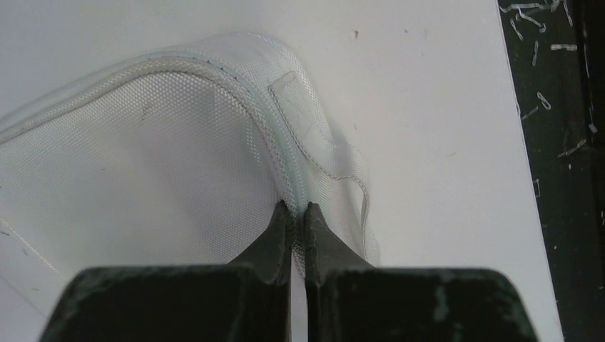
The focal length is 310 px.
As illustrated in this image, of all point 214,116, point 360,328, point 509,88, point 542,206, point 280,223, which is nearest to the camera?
point 360,328

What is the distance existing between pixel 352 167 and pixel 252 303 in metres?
0.180

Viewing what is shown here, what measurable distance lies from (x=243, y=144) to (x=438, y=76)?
0.117m

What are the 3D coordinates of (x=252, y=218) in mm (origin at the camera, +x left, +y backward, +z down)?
(27, -157, 23)

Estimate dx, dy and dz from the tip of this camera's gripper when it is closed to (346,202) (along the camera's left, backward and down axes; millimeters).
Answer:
(-32, -74, 4)

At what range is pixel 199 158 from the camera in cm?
15.4

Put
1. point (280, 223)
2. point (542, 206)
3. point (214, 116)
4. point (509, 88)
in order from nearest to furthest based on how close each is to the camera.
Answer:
point (280, 223)
point (214, 116)
point (509, 88)
point (542, 206)

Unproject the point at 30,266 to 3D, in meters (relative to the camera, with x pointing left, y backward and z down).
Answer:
(0.392, -0.435, 0.133)

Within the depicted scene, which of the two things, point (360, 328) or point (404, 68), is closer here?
point (360, 328)

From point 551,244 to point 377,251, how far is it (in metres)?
0.119

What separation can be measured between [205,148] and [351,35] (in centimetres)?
10.4

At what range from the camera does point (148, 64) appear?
0.139 meters

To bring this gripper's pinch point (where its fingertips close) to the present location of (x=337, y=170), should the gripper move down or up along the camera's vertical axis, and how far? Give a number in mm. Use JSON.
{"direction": "up", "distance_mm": 19}

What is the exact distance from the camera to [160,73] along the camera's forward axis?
139 mm

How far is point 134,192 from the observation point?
0.582 ft

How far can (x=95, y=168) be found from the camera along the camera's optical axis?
0.579ft

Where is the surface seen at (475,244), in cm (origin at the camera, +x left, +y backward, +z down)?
(-12.5, -22.4, 5.2)

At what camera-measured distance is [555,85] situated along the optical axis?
6.55 inches

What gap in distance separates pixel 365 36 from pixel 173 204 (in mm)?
144

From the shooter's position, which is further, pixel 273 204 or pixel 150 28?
pixel 150 28

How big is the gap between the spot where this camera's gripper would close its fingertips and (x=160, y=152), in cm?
7.9

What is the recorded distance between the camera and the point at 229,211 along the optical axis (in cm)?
16.1

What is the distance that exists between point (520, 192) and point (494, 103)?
0.065 meters

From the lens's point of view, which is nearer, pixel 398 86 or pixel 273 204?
pixel 273 204

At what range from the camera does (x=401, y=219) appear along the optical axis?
0.230 metres

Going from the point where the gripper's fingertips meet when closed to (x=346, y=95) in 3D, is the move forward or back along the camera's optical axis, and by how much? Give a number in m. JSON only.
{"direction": "forward", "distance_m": 0.044}

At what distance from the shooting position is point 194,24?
195 millimetres
